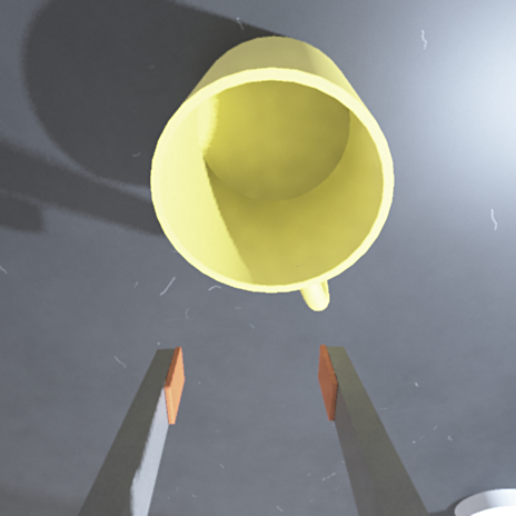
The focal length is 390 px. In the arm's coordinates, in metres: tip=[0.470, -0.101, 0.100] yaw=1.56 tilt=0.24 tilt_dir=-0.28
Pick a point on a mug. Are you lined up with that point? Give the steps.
Mug: at (273, 171)
Spot straight below the gripper: (259, 236)
Gap right in the image ~ 0.008 m
Gap up in the image ~ 0.044 m
Image right, in the arm's axes = (cos(yaw), sin(yaw)) = (cos(1.56), sin(1.56)) = (0.011, 1.000)
Image up, in the arm's axes = (-sin(yaw), cos(yaw)) = (-1.000, 0.011)
Move = gap right * image right + gap up * image up = 0.008 * (0.011, 1.000) + 0.044 * (-1.000, 0.011) = (-0.044, 0.008) m
New position = tip + move = (0.470, -0.101) + (-0.044, 0.008) = (0.426, -0.093) m
Length of the move = sqrt((-0.044)**2 + 0.008**2) = 0.045 m
Lined up (within 0.02 m)? 0.045 >= 0.02, so no
